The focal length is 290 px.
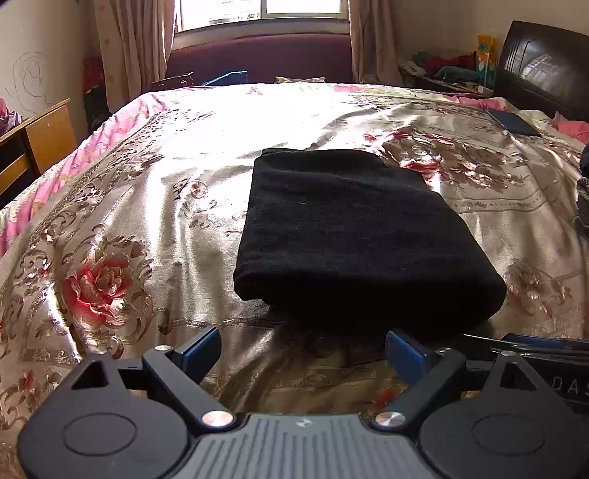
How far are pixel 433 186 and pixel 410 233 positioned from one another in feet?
0.66

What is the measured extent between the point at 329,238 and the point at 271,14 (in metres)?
2.47

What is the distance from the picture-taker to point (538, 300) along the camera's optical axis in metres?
0.22

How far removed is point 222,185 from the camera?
383 mm

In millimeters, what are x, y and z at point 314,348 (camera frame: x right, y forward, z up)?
(15, 213, -83)

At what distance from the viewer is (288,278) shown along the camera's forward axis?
0.625 feet

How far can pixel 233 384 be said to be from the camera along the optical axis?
190 millimetres

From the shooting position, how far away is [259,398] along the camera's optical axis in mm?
183

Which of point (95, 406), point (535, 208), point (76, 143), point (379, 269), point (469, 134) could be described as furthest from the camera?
point (76, 143)

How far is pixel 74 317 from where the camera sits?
22.5 centimetres

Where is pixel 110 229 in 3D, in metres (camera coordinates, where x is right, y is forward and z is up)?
(-0.235, 0.323, 0.017)

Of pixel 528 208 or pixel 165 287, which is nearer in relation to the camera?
pixel 165 287

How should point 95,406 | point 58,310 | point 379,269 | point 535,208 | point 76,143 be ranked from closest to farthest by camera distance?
point 95,406
point 379,269
point 58,310
point 535,208
point 76,143

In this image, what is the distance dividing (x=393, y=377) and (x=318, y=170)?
0.718ft

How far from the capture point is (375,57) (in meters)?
1.82

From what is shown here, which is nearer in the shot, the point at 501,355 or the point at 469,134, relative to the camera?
the point at 501,355

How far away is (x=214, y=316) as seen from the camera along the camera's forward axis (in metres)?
0.24

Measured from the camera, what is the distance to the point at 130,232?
314mm

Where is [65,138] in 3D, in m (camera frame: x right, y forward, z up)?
(-1.094, 1.030, 0.511)

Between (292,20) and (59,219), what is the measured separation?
225.2 centimetres

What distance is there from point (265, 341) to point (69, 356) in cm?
18.9

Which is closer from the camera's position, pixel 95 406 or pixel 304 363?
pixel 95 406

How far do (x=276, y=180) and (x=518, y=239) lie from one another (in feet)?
0.99
